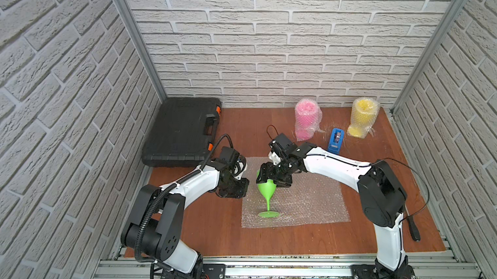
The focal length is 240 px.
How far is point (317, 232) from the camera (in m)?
0.85
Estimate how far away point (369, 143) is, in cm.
111.0
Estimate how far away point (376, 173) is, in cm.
56.7
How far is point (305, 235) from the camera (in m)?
0.84
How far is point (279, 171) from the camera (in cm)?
78.9
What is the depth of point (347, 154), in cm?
106.0
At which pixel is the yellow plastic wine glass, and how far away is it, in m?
(362, 116), 0.992 m
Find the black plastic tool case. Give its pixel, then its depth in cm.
(181, 133), 103.0 cm
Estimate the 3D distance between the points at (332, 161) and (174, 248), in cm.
40.8
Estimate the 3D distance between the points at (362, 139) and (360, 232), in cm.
42.4
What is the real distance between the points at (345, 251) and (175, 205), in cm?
62.3
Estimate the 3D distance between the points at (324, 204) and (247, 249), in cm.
32.7
